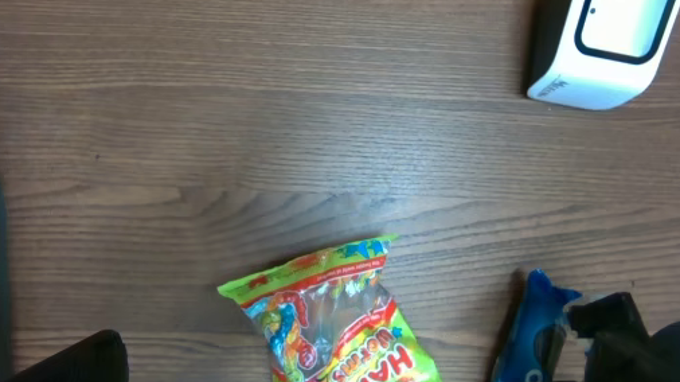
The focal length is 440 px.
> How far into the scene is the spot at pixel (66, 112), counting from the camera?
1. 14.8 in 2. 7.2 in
1. 14.8 in
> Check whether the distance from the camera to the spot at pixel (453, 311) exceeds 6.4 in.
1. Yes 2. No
1. Yes
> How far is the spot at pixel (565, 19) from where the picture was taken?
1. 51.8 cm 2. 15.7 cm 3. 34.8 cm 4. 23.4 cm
3. 34.8 cm
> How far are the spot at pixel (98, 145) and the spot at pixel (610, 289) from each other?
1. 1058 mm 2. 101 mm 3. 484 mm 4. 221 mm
3. 484 mm
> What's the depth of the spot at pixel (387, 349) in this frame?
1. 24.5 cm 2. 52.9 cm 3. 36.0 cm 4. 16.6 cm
3. 36.0 cm
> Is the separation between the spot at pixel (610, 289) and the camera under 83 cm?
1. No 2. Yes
2. Yes
